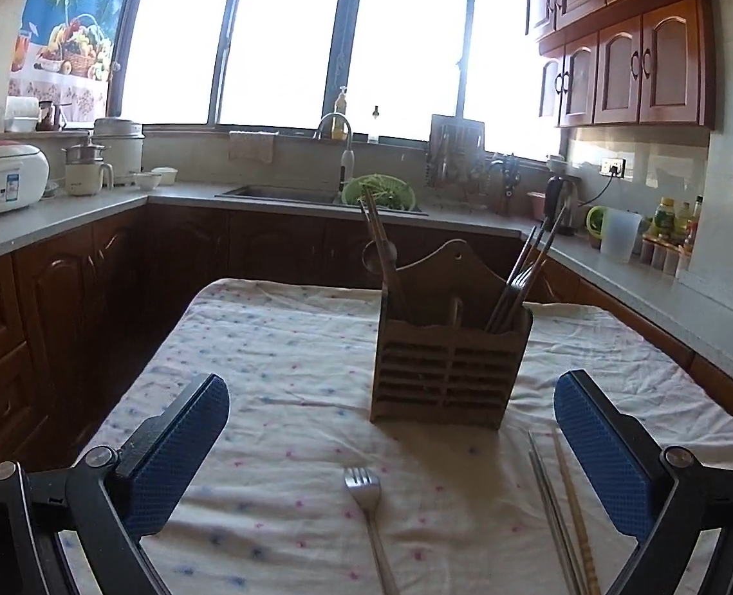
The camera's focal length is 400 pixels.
Give me the range from the camera to the spot at x=159, y=19. No need to be exact. Tell me briefly.
Along the camera's viewing axis, the spot at x=159, y=19 is 1.6 m out.
Give me the range from the camera to the spot at x=289, y=0. No need to be exact. Tell me briefly.
Along the camera's viewing axis, the spot at x=289, y=0 is 1.7 m out.
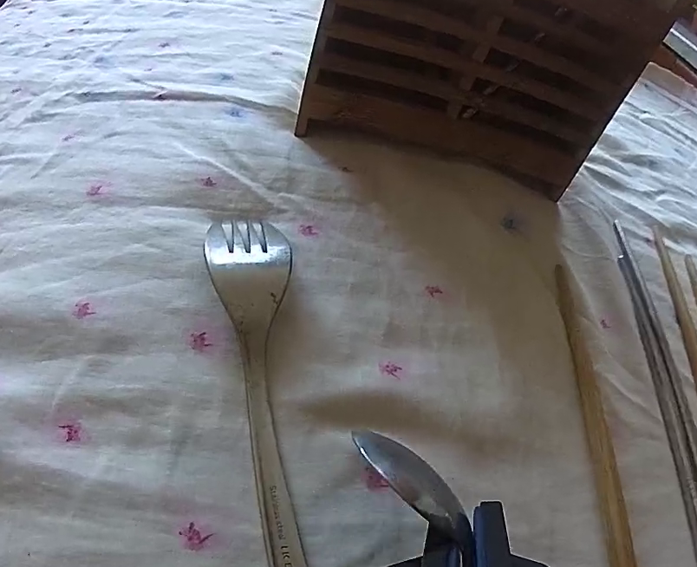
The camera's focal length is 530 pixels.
Give me the range from the camera to the spot at x=217, y=157. No need to be exact. Tell me briefly.
Along the camera's viewing axis, the spot at x=217, y=157 is 0.2 m out.
Give me the range from the camera to the spot at x=137, y=53. No need to be exact. Tell me briefly.
Along the camera's viewing axis, the spot at x=137, y=53 is 0.3 m out.
